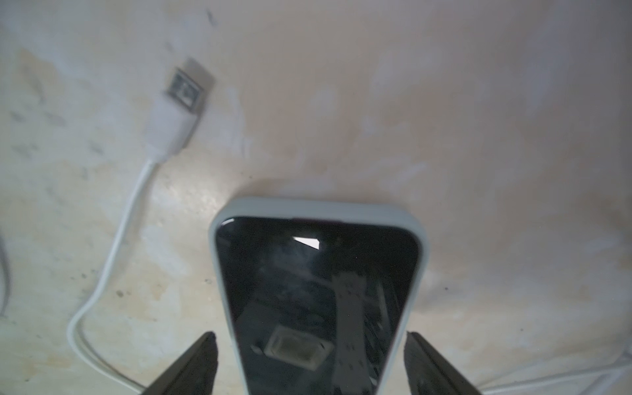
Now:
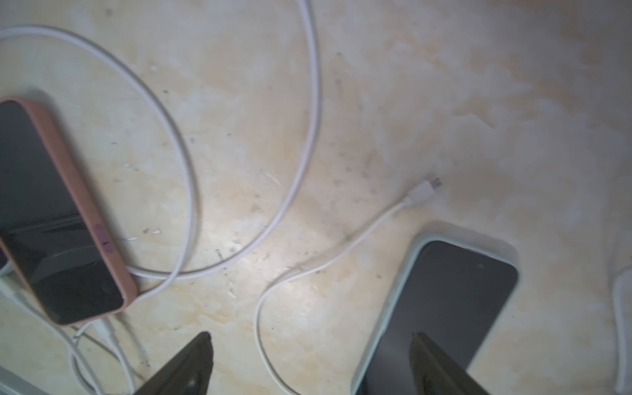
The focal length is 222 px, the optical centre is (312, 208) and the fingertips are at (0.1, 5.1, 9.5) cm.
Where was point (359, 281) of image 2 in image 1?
[185, 292]
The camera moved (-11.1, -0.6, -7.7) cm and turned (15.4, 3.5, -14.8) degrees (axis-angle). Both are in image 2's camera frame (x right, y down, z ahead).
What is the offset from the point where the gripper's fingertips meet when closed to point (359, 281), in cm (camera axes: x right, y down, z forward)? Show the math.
In image 1: (185, 292)
Lens distortion: small
With the camera's turn undone = (185, 292) rotated by (-15.4, -3.5, 14.8) degrees = (118, 328)
Shift in x = 118 - 359 = -241 px
Pixels from centre = 118 - 312 = -194 px
Depth = (focal length * move right - pixels from centre * move ahead) / shift = (222 * (-11.1) - (-194) * (-7.7)) / (-241) = (-2464.2 - 1493.8) / (-241) = -3958 / (-241) = 16.4 cm
Right of the camera: about 3.5 cm
Down from the camera: about 5.0 cm
Offset = (right, down, depth) - fingertips = (3.5, 5.0, 16.4) - (0.1, 5.1, 9.5) = (3.4, -0.1, 6.9) cm
Between the fingers? no
